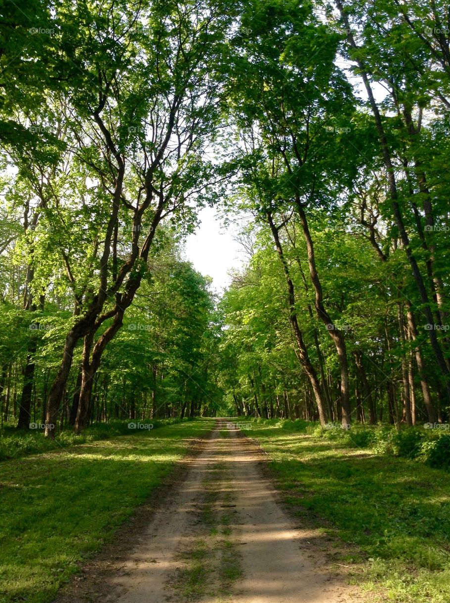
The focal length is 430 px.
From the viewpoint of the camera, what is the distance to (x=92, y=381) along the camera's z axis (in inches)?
837

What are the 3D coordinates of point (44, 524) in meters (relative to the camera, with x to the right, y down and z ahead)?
(-2.99, 3.70, 7.22)

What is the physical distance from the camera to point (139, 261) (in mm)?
19144

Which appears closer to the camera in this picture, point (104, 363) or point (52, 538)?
point (52, 538)

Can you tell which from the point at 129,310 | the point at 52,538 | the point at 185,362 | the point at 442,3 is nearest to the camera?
the point at 52,538

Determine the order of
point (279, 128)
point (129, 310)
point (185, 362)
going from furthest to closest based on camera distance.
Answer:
point (185, 362)
point (129, 310)
point (279, 128)

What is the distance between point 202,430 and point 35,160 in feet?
78.8

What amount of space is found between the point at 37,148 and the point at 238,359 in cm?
3247

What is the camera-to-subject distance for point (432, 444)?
1196 cm

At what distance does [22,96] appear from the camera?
39.7 feet

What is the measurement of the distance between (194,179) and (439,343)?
11.9 meters

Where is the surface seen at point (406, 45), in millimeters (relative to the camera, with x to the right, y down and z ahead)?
(4623, -6525, 10938)

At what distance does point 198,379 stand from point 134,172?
2868 cm

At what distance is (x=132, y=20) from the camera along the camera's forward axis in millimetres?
16403

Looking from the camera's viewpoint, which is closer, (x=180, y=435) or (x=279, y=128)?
(x=279, y=128)

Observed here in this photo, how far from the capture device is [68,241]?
19162 millimetres

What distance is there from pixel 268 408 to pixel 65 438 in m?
37.8

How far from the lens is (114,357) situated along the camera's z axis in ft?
86.9

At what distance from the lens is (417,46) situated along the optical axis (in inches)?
429

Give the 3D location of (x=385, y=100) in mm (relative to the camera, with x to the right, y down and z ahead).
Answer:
(5247, -6575, 14081)

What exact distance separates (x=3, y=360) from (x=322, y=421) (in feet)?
60.2

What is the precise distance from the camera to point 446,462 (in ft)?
36.8

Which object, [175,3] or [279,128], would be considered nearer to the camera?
[175,3]
